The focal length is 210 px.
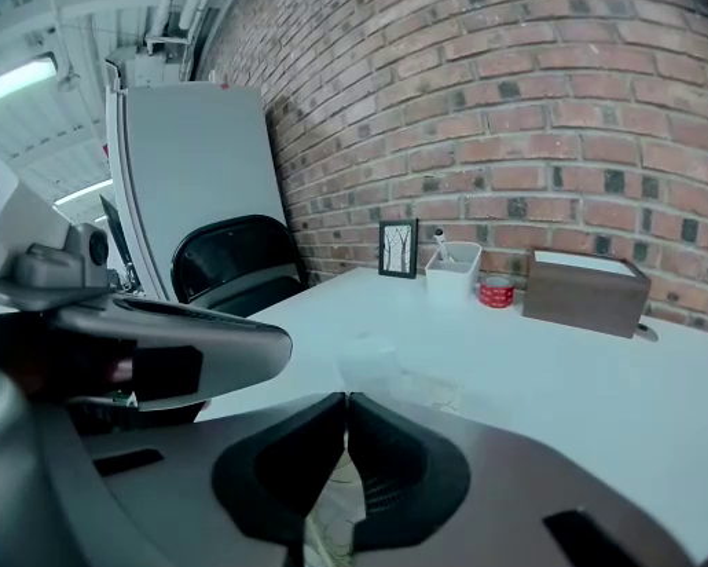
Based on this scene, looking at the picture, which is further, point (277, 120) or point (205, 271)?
point (277, 120)

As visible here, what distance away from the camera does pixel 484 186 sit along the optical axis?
0.368 m

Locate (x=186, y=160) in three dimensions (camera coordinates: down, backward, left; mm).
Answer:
(-389, -492, 517)

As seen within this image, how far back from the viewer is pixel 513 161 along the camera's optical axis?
0.311m

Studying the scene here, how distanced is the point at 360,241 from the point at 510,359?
523 millimetres

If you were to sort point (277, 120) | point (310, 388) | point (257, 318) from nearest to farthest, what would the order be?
point (310, 388), point (257, 318), point (277, 120)

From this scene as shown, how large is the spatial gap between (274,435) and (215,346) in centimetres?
4.3

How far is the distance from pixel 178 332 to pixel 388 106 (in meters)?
0.604

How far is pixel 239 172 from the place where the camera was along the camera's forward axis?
2.046ft

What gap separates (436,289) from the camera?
39.5 cm

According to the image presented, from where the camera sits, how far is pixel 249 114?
60.0 centimetres

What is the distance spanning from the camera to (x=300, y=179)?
2.442 ft

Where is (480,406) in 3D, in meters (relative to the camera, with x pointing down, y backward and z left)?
(0.125, -0.174, -0.131)

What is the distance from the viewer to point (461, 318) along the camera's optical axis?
326 mm

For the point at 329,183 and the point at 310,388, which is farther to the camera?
the point at 329,183

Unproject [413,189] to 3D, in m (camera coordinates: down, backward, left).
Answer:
(-0.231, -0.478, -0.144)

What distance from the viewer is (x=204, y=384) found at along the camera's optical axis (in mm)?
68

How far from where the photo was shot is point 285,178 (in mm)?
800

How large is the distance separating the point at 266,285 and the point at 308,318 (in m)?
0.365

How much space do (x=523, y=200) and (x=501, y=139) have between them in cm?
12.5

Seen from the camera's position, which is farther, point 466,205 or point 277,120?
point 277,120

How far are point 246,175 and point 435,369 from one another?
2.599ft

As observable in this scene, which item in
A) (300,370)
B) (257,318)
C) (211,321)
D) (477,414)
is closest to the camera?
(211,321)
